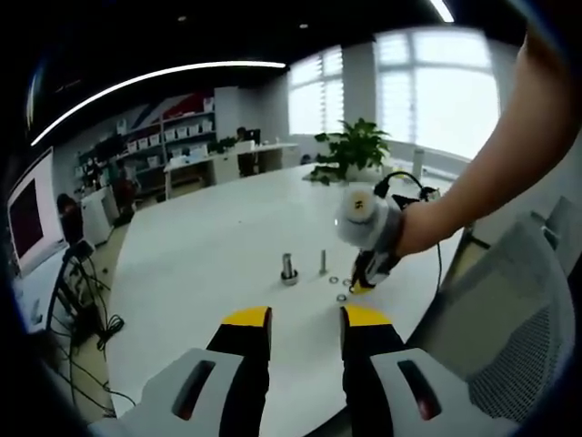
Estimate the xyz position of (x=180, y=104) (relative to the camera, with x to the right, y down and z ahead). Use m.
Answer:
(-3.364, -3.254, 3.763)

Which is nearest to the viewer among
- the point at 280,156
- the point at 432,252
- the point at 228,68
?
the point at 432,252

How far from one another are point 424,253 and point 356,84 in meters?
3.006

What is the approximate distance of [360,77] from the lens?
88.61 inches

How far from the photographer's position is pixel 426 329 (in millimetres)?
261

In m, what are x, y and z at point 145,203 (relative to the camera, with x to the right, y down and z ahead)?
(-3.485, -0.424, 3.224)

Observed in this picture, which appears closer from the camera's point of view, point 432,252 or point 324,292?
point 324,292

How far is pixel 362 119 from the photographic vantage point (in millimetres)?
952

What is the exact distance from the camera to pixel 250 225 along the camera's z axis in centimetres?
61.8

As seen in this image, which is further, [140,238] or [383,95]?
[383,95]

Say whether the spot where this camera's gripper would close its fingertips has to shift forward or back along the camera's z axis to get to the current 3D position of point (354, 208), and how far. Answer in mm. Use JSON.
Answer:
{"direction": "forward", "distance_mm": 74}

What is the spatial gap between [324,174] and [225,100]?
5.253 meters

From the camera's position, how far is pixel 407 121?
2004mm

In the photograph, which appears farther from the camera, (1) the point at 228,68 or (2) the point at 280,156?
(1) the point at 228,68

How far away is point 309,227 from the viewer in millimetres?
595

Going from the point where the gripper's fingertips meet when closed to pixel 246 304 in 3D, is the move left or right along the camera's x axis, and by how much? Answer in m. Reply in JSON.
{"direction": "left", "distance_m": 0.104}

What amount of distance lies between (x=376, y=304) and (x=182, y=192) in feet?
13.583

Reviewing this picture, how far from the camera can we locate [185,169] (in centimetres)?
417.8

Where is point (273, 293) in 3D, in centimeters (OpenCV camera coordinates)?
(-5.8, 14.0, 36.1)

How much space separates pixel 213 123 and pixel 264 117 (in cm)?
151.5

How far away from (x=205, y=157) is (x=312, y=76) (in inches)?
106.06

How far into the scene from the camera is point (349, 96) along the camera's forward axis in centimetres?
256.7

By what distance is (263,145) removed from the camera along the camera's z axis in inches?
144.08

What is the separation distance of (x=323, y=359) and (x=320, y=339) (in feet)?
0.122

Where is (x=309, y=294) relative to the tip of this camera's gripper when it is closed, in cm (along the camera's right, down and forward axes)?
(1.6, 8.9, 23.3)

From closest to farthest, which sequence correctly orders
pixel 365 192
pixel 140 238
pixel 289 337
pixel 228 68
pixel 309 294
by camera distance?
pixel 365 192 → pixel 289 337 → pixel 309 294 → pixel 140 238 → pixel 228 68

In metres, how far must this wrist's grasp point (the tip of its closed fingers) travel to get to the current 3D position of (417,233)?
0.167
